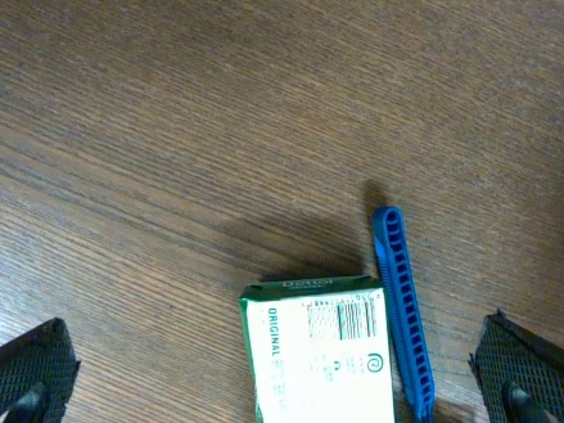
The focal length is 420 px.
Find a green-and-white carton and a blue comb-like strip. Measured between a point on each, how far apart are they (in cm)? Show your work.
Green-and-white carton: pixel (316, 333), depth ≈ 15.4 cm
Blue comb-like strip: pixel (387, 217), depth ≈ 17.5 cm
Gap in the image plane ≈ 5.2 cm
Depth gap = 17.5 - 15.4 = 2.1 cm
Total distance = √(gap in the image plane² + depth gap²) = √(5.2² + 2.1²) = 5.6 cm
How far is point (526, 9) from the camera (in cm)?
18.0
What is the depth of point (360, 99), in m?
0.181
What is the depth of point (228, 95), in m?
0.181
